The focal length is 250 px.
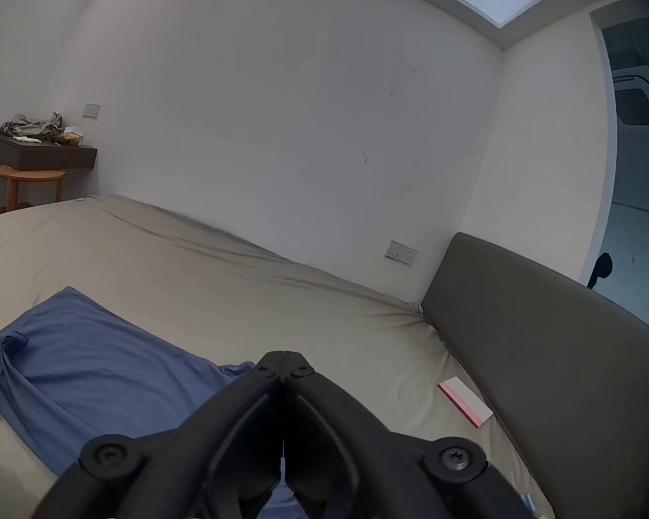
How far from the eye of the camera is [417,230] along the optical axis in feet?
4.42

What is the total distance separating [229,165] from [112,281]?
87.0cm

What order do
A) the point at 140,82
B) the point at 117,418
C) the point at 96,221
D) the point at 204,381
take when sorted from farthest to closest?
the point at 140,82, the point at 96,221, the point at 204,381, the point at 117,418

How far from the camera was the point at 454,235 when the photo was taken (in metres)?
1.33

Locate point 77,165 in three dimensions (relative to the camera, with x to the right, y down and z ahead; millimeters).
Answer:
(-1478, -572, 927)

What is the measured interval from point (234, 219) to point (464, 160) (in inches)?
53.18

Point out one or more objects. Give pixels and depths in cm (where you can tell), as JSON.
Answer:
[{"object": "shirt", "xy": [90, 357], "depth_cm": 30.7}, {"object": "dark headboard", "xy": [550, 344]}, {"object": "wooden stool", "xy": [34, 175]}, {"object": "pink-and-white box", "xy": [463, 403], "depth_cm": 66.1}]

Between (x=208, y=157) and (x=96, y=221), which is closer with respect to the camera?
(x=96, y=221)

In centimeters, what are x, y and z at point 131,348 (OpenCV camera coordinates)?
(-38.8, 19.2, 39.0)

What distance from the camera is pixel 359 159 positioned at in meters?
1.22

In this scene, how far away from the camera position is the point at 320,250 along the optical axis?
4.413 feet

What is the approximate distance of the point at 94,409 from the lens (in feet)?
0.77

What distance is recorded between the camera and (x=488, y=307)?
35.51 inches

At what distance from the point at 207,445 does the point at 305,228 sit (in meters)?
1.28

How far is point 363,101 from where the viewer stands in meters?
1.13

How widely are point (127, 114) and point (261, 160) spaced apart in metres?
0.95

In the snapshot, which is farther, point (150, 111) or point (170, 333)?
point (150, 111)

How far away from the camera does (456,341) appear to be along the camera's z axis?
100.7 cm
